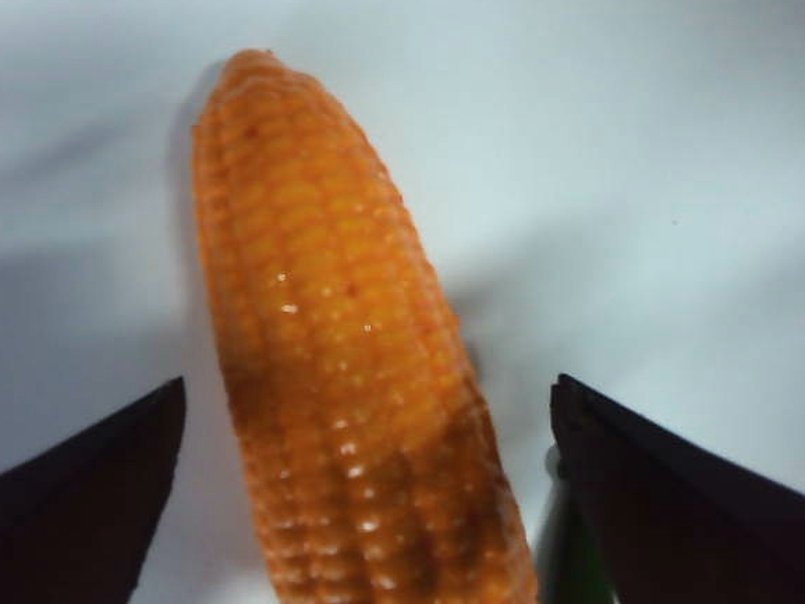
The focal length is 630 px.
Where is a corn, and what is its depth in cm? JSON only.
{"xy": [385, 505], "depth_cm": 10.6}
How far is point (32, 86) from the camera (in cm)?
15.1
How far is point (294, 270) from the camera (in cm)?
11.3
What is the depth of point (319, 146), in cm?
11.9
